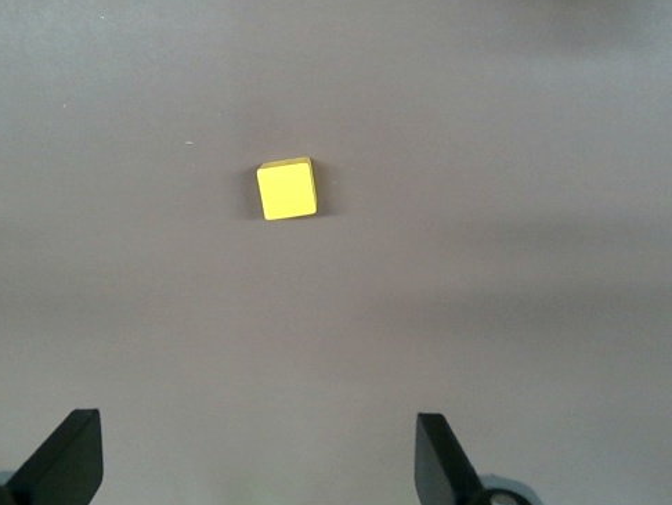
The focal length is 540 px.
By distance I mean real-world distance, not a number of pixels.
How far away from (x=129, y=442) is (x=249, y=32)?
49.0 centimetres

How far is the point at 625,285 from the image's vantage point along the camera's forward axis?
23.16 inches

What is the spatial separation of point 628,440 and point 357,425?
1.023 feet

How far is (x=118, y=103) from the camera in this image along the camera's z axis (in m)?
0.521

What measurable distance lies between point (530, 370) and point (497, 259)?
13.8cm

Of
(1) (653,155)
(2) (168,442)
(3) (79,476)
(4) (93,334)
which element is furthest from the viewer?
(2) (168,442)

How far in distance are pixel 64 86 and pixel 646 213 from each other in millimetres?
607

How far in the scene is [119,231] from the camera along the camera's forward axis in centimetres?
56.0

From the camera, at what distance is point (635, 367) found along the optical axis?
0.617 m

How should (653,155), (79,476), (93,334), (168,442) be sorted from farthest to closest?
(168,442) > (93,334) > (653,155) > (79,476)

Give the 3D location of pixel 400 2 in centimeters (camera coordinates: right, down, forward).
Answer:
(6.1, -23.7, 50.1)

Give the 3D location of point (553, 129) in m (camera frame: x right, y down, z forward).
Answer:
(0.215, -0.122, 0.539)

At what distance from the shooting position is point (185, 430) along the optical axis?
633mm

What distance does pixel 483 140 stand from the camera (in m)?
0.541

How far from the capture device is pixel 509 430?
638mm

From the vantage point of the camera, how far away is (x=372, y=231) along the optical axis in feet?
1.857

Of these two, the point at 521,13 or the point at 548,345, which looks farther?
the point at 548,345

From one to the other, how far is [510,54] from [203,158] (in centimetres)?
31.9

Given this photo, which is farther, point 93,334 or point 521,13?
point 93,334

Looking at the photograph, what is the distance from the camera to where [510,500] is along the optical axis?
0.355 ft

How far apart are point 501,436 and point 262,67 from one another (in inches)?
19.32

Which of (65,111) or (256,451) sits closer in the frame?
(65,111)

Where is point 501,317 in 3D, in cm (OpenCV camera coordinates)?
(17.8, 7.0, 59.7)
